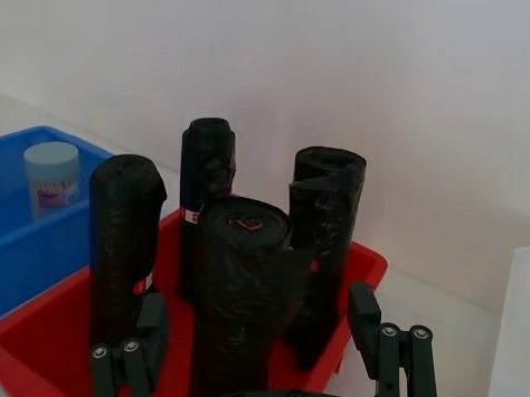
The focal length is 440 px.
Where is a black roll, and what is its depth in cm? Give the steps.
Position in the image: (129, 194)
Edge pixels: (91, 250), (155, 250)
Size in the image = 155 - 91 = 64 px
Physical size ≈ 3.7 cm
Depth = focal length × physical size / size in the image = 440 × 3.7 / 64 = 25.4 cm
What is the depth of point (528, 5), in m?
0.328
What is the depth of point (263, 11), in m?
0.450
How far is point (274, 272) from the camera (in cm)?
19.9
